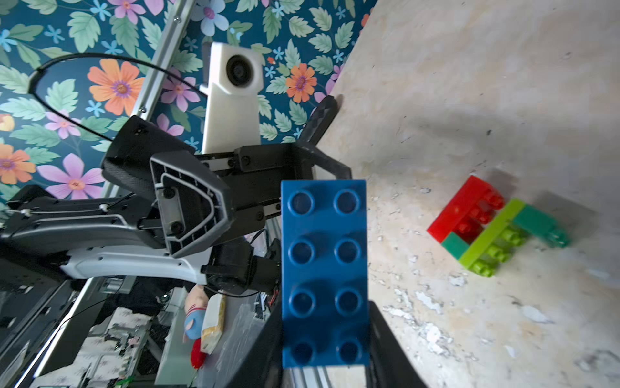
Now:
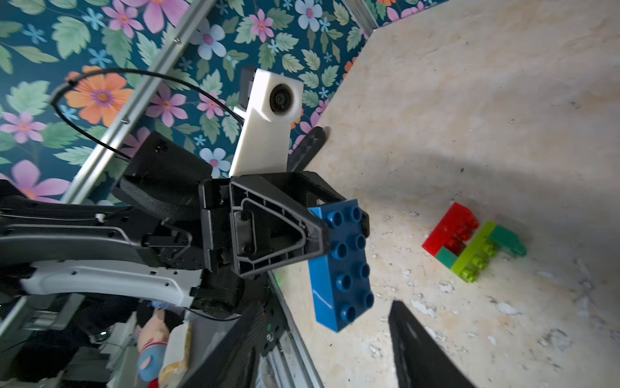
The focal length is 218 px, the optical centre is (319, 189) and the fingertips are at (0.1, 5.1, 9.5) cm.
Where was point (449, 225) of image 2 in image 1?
[461, 205]
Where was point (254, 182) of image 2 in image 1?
[175, 156]
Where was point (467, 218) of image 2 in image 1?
[486, 196]
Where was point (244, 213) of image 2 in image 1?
[167, 190]
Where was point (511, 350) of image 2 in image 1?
[534, 367]
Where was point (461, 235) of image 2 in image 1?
[479, 217]
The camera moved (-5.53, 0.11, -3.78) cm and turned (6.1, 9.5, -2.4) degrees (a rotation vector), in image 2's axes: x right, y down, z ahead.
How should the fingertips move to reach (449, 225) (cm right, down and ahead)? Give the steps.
In image 1: (461, 205)
Lens distortion: small
Without the rotation = (461, 205) rotated by (-6.1, -9.5, 2.4) degrees = (415, 231)
Disparity in x = 415 - 449 = -34 px
Pixels from centre = 415 - 319 = 96 px
Depth = (focal length * move right - pixels from centre * move ahead) / disparity = (218 * (-5.53) - 96 * (-3.78)) / (-34) = (-1205.54 - (-362.88)) / (-34) = -842.66 / (-34) = 24.8 cm
Right of the camera ≈ 14.7 cm
Down from the camera ≈ 3.9 cm
From the fingertips = (right, down, depth) - fingertips = (14.7, 3.9, 24.8) - (0.1, 5.1, 9.5) = (14.6, -1.2, 15.3) cm
Between the fingers? no
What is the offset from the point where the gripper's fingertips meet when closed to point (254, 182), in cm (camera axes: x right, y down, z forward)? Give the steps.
In image 1: (175, 156)
Lens distortion: small
Without the rotation = (175, 156) rotated by (-6.1, -9.5, 2.4) degrees = (120, 169)
Disparity in x = 120 - 254 = -134 px
Pixels from centre = 120 - 319 = -199 px
Depth = (focal length * move right - pixels from centre * move ahead) / disparity = (218 * (-5.53) - (-199) * (-3.78)) / (-134) = (-1205.54 - 752.22) / (-134) = -1957.76 / (-134) = 14.6 cm
Right of the camera = (x - centre x) * depth / focal length = (254 - 319) * 14.6 / 218 = -4.4 cm
Down from the camera = (y - centre y) * depth / focal length = (182 - 189) * 14.6 / 218 = -0.5 cm
From the fingertips = (right, down, depth) - fingertips = (-4.4, -0.5, 14.6) - (0.1, 5.1, 9.5) = (-4.5, -5.6, 5.1) cm
Between the fingers? no
